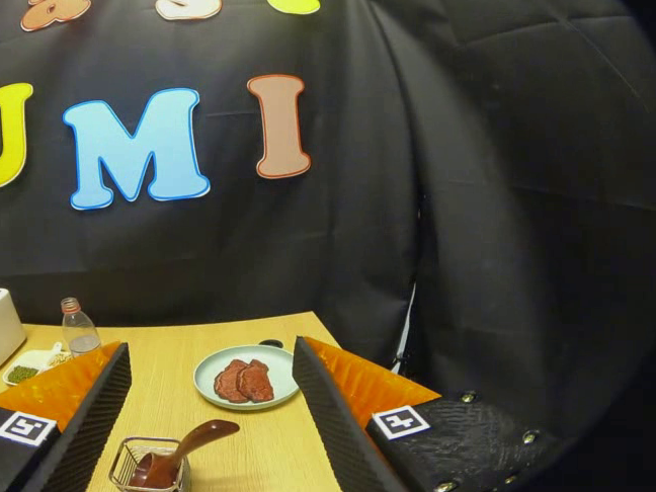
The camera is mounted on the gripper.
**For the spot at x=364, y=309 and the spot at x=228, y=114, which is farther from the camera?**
Depth comparison of the spot at x=364, y=309 and the spot at x=228, y=114: the farther is the spot at x=364, y=309.

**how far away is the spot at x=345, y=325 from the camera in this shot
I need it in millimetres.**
The spot at x=345, y=325 is at a depth of 896 mm.

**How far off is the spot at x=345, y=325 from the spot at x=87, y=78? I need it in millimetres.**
The direct distance between the spot at x=87, y=78 and the spot at x=345, y=325 works out to 1012 mm.

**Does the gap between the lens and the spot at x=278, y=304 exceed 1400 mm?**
no

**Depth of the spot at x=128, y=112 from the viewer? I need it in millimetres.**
The camera sees the spot at x=128, y=112 at a depth of 595 mm.

